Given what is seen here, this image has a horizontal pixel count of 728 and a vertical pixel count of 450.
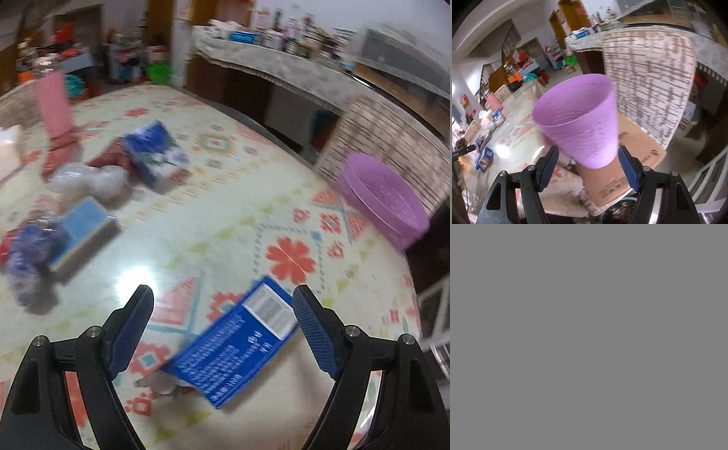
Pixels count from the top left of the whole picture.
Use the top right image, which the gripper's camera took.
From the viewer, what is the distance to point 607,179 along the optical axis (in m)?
0.31

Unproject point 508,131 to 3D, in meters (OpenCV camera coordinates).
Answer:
(-0.277, 0.044, 0.287)

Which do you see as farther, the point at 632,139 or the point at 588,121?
the point at 632,139

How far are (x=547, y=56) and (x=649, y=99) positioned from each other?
14.631ft

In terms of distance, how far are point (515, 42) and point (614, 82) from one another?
535.1cm

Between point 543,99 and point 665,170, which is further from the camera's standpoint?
point 665,170

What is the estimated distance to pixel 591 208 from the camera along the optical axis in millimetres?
302

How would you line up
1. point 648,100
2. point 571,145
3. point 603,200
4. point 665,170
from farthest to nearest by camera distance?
point 665,170 → point 648,100 → point 603,200 → point 571,145

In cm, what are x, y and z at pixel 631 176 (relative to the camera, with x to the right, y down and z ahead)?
(3.5, 4.8, 7.3)

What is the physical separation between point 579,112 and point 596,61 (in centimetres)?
132.3

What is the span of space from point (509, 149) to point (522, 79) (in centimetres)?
291.4

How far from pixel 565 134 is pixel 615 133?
136 mm

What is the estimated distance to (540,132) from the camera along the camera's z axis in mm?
227

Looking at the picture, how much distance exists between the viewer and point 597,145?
0.23 metres

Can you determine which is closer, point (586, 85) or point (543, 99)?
point (543, 99)

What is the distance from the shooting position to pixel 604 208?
28.4 cm

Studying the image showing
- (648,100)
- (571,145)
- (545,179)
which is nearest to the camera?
(545,179)

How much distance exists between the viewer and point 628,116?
0.53 meters

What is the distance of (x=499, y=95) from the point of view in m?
0.87

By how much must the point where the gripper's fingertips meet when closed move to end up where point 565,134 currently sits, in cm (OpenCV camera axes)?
(-4.0, -0.8, 5.4)

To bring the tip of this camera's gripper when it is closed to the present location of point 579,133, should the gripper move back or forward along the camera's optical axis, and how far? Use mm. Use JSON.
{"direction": "forward", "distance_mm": 55}

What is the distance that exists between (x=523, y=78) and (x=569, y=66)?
54.37 inches

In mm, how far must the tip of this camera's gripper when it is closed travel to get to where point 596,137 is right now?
79

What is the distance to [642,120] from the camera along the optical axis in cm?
44.7

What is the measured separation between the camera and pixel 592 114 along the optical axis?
0.17m

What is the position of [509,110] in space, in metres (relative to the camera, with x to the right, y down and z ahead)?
(-0.420, -0.045, 0.445)

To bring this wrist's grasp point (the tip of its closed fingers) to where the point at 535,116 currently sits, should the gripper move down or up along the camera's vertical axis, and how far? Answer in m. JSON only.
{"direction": "up", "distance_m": 0.043}
